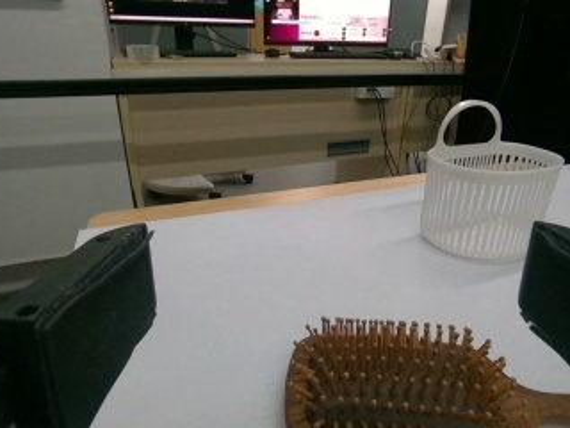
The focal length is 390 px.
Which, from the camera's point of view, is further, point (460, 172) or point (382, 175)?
point (382, 175)

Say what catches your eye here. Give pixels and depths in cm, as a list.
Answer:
- hairbrush (403, 378): 22.3 cm
- basket (488, 188): 33.9 cm

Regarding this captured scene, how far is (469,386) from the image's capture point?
0.218 metres

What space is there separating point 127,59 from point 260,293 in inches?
49.08

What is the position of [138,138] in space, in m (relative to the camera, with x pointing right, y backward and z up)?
(-0.531, -1.411, 0.274)

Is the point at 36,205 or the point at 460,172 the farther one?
the point at 36,205

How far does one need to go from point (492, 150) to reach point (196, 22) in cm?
158.3

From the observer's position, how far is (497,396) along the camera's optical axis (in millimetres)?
213

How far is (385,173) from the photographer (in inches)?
73.28

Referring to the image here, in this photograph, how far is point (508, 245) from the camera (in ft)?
1.198

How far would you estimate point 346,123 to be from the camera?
166.9 cm

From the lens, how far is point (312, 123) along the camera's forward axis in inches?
63.79

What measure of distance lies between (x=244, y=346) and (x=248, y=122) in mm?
1340

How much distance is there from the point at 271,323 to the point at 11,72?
1.300m

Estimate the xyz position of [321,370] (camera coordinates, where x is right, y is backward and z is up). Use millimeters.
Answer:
(22, -235, -95)

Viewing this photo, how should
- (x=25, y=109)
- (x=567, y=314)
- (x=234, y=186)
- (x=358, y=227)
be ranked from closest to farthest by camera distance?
(x=567, y=314) → (x=358, y=227) → (x=25, y=109) → (x=234, y=186)

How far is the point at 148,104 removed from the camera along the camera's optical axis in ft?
4.503

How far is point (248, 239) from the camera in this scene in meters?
0.415
